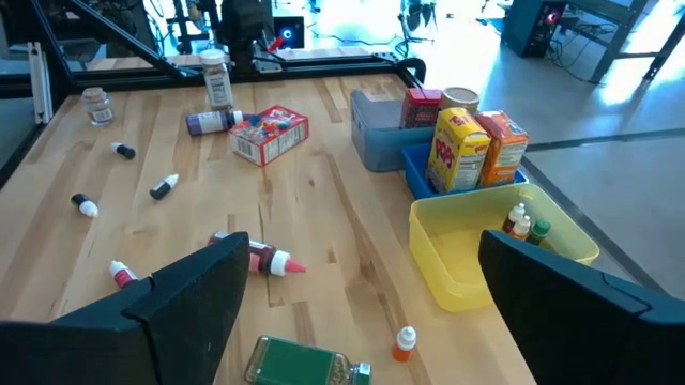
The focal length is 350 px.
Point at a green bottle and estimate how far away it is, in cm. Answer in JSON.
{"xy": [541, 228], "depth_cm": 40.6}
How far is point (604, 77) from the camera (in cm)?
301.0
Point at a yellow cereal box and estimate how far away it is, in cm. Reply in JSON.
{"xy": [460, 139], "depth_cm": 42.9}
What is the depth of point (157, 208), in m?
0.48
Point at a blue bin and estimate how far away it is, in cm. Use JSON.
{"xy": [414, 153], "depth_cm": 52.5}
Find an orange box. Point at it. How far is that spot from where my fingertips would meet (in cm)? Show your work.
Where the fingertips would meet: at (373, 249), depth ≈ 10.9 cm
Orange box: at (507, 134), depth ≈ 43.2 cm
Ahead = object depth - fingertip depth = 43.2 - 10.9 = 32.3 cm
Right of the fingertips ≈ 20.0 cm
Down from the fingertips ≈ -8.9 cm
Distance = √(ahead² + right² + down²) = √(32.3² + 20.0² + (-8.9)²) = 39.0 cm
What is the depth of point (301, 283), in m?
0.41
